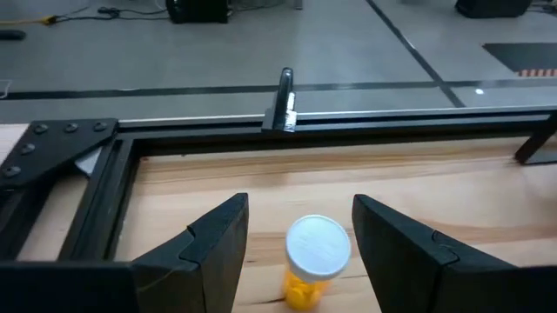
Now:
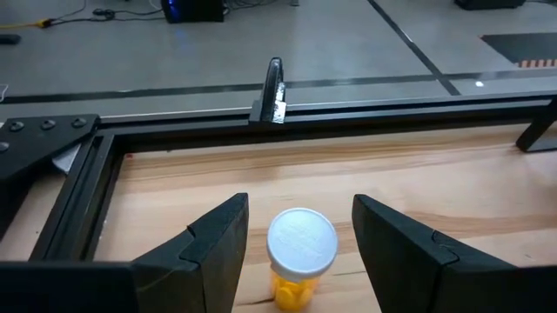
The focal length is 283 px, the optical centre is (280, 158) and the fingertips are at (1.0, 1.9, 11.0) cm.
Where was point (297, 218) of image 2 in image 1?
[313, 224]
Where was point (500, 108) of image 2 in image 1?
[500, 122]
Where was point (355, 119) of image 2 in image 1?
[362, 129]
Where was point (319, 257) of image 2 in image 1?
[334, 261]
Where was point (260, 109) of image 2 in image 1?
[272, 117]
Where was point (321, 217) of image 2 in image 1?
[334, 223]
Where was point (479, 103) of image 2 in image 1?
[481, 116]
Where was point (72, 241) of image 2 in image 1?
[96, 240]
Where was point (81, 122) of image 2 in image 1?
[102, 126]
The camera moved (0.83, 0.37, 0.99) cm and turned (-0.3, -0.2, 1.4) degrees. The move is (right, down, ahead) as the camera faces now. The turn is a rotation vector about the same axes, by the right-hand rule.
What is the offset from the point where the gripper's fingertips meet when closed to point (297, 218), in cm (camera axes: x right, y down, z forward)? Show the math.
Match in image 1: (313, 224)
Lens distortion: small
With the camera's turn undone = (313, 224) rotated by (0.3, 0.2, -1.4) degrees = (316, 222)
Shift in x = 316 - 297 = 19 px
Pixels from centre = 316 - 280 = 36 px
Depth = (focal length * move right - pixels from centre * move ahead) / shift = (283 * 0.83 - 36 * 0.99) / 19 = (234.89 - 35.64) / 19 = 199.25 / 19 = 10.5 cm
Right of the camera = (x - centre x) * depth / focal length = (297 - 280) * 10.5 / 283 = 0.6 cm
Down from the camera = (y - centre y) * depth / focal length = (218 - 158) * 10.5 / 283 = 2.2 cm
From the fingertips = (right, down, depth) - fingertips = (0.6, 2.2, 10.5) - (1.0, 1.9, 11.0) = (-0.4, 0.3, -0.5) cm
Would the fingertips close on that exact spot? yes
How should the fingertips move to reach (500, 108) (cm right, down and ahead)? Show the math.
Match in image 1: (500, 122)
Lens distortion: small
With the camera's turn undone = (500, 122) rotated by (0.3, 0.2, -1.4) degrees = (501, 115)
Shift in y = 115 - 108 = 7 px, too small to triangulate
Depth by eye ~ 22.8 cm
Right of the camera ~ 18.1 cm
Down from the camera ~ -4.1 cm
From the fingertips = (right, down, depth) - fingertips = (18.1, -4.1, 22.8) - (1.0, 1.9, 11.0) = (17.1, -6.0, 11.8) cm
Would the fingertips close on that exact spot? no
